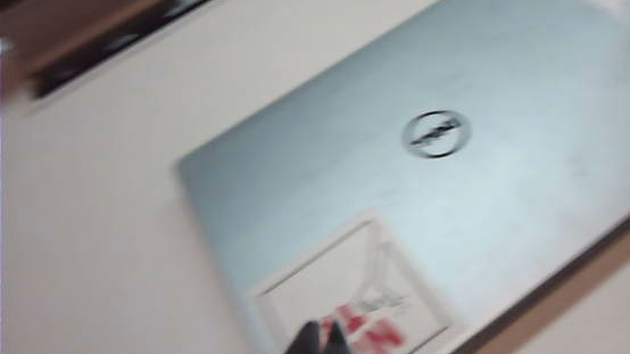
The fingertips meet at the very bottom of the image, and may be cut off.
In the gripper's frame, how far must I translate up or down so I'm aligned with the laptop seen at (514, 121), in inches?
down by 2.8 inches

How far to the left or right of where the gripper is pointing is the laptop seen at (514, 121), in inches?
right by 3.8 inches

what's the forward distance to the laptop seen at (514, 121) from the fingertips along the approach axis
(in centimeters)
22.6 centimeters

